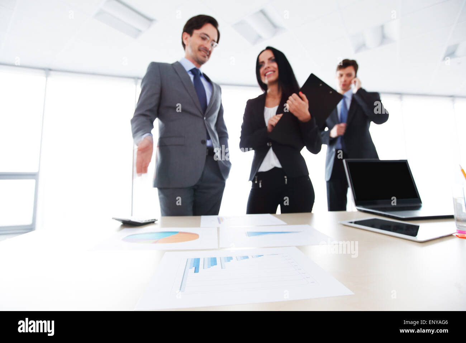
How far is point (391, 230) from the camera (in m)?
0.694
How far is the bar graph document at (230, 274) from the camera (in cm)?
35.8
